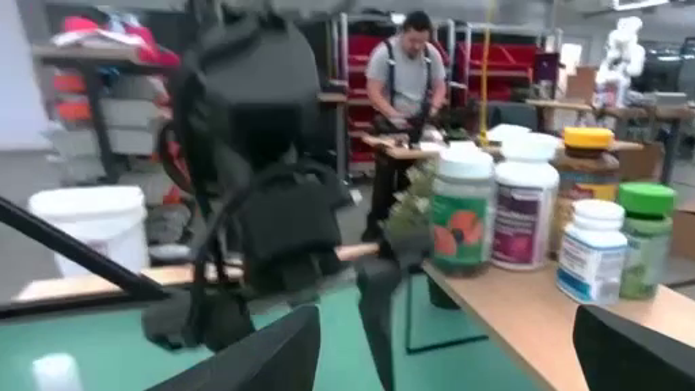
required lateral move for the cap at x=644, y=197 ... right
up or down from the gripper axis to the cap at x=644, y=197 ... down
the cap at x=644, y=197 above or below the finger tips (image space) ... above
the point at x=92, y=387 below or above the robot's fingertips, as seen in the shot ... below
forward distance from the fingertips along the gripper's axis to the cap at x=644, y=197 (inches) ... 10.4
